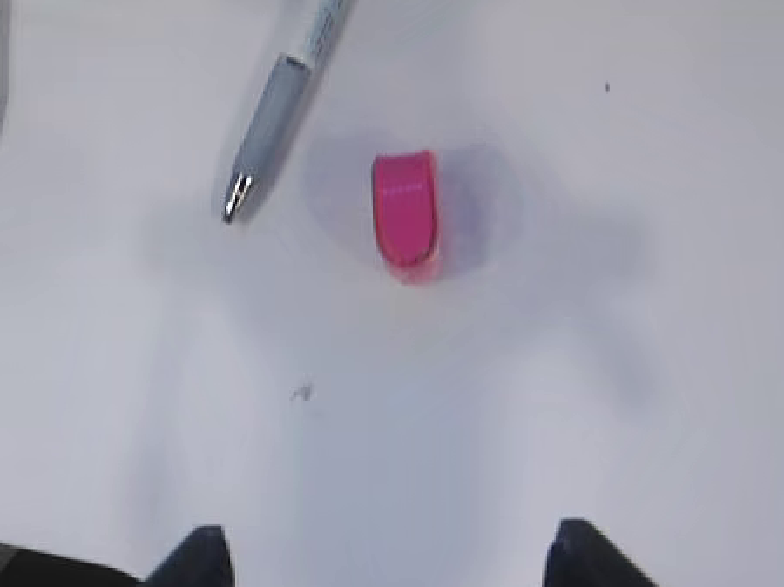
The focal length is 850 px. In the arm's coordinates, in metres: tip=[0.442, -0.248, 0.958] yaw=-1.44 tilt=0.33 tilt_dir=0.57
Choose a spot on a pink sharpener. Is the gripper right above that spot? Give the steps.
Pink sharpener: at (405, 182)
Going straight down, the gripper lands at: (442, 378)
Gap right in the picture: about -0.010 m
Gap up in the picture: about 0.062 m
Picture right, in the arm's axes = (cos(yaw), sin(yaw)) = (cos(-1.44), sin(-1.44)) = (0.130, -0.991)
Picture up, in the arm's axes = (-sin(yaw), cos(yaw)) = (0.991, 0.130)
Move = gap right * picture right + gap up * picture up = -0.010 * (0.130, -0.991) + 0.062 * (0.991, 0.130) = (0.060, 0.018) m
Target = tip + move = (0.442, -0.248) + (0.060, 0.018) = (0.502, -0.230) m
Distance to move = sqrt(0.060^2 + 0.018^2) = 0.063 m
Lined up (within 0.02 m)? 0.063 >= 0.02, so no
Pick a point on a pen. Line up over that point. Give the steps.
Pen: at (291, 74)
Going straight down, the gripper lands at: (442, 378)
Gap right in the picture: about -0.050 m
Gap up in the picture: about 0.098 m
Picture right, in the arm's axes = (cos(yaw), sin(yaw)) = (cos(-1.44), sin(-1.44)) = (0.130, -0.991)
Picture up, in the arm's axes = (-sin(yaw), cos(yaw)) = (0.991, 0.130)
Move = gap right * picture right + gap up * picture up = -0.050 * (0.130, -0.991) + 0.098 * (0.991, 0.130) = (0.091, 0.062) m
Target = tip + move = (0.442, -0.248) + (0.091, 0.062) = (0.533, -0.186) m
Distance to move = sqrt(0.091^2 + 0.062^2) = 0.110 m
Lined up already (within 0.02 m)? 0.110 >= 0.02, so no
